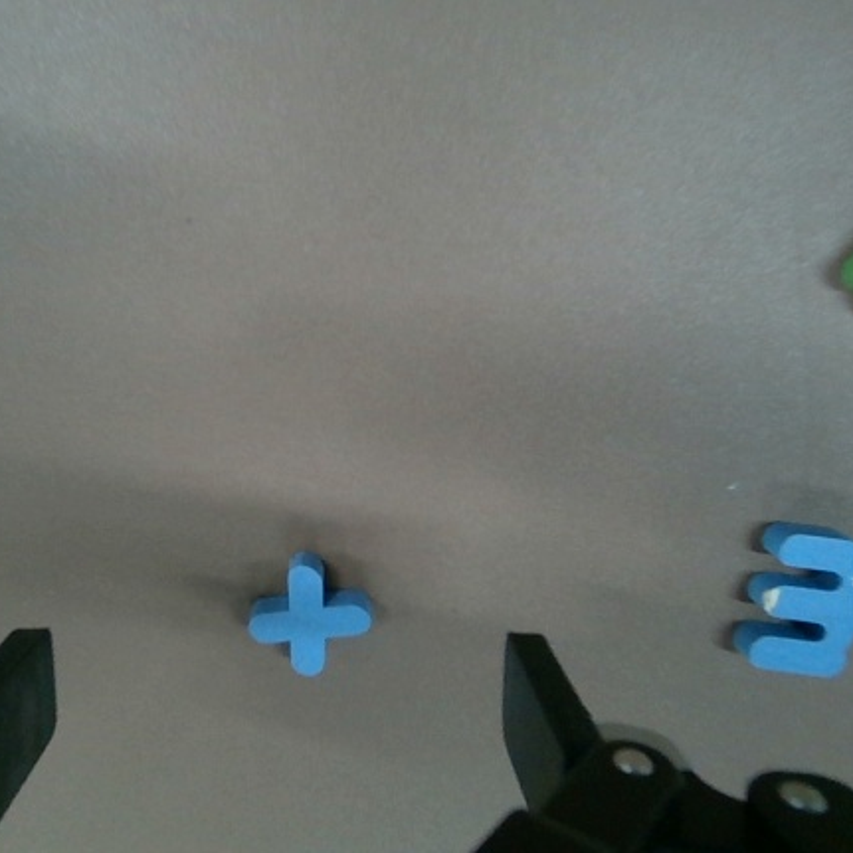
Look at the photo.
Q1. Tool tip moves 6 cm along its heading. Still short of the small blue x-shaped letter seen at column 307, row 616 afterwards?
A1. no

